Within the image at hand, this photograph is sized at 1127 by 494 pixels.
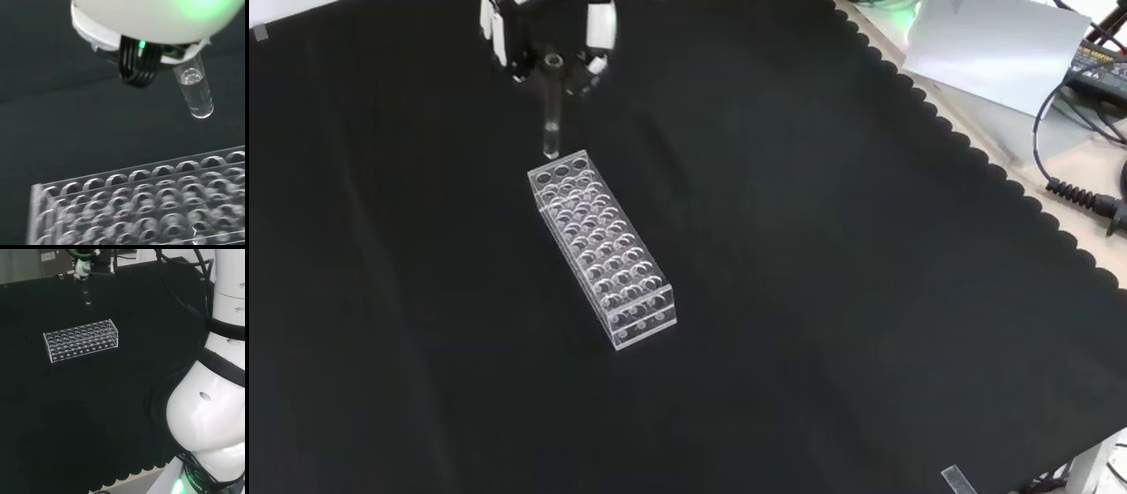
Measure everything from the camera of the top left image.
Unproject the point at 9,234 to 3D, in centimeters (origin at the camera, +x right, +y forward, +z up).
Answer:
(-13.8, 38.1, -13.7)

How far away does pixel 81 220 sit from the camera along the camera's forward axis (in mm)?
361

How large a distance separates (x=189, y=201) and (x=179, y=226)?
30 millimetres

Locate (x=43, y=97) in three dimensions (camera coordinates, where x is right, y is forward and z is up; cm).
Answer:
(-12.8, 50.3, 4.1)

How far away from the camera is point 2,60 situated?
576mm

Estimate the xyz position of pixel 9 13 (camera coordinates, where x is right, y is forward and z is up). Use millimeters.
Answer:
(-239, 661, 232)

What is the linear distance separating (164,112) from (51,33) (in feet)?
0.958

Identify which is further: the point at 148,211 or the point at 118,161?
the point at 118,161

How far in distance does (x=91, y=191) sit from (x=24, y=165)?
0.133 meters

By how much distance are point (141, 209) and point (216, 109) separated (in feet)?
0.563

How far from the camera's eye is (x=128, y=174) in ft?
1.055

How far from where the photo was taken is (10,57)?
1.896ft

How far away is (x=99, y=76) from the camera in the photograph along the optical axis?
504 mm

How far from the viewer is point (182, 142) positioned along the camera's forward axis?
40.8 cm

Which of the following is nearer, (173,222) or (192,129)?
(173,222)

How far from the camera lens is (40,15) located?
2.085ft

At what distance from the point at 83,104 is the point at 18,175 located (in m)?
0.141

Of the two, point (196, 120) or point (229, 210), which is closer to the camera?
point (229, 210)

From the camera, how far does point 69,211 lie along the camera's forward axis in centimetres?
36.0

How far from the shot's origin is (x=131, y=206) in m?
0.359

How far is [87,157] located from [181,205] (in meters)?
0.141
